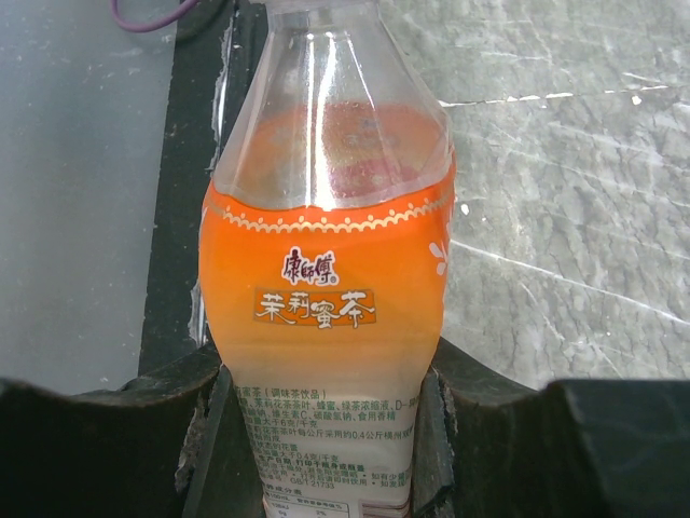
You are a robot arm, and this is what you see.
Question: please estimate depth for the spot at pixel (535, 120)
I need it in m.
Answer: 0.309 meters.

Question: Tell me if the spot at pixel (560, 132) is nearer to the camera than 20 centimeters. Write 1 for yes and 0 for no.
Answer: 0

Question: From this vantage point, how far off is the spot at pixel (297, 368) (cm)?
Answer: 8.1 centimeters.

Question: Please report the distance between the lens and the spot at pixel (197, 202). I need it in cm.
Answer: 34.7 centimeters.

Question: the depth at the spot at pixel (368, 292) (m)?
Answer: 0.078 meters.

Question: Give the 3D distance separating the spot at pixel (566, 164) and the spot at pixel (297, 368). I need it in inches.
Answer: 11.2 inches.

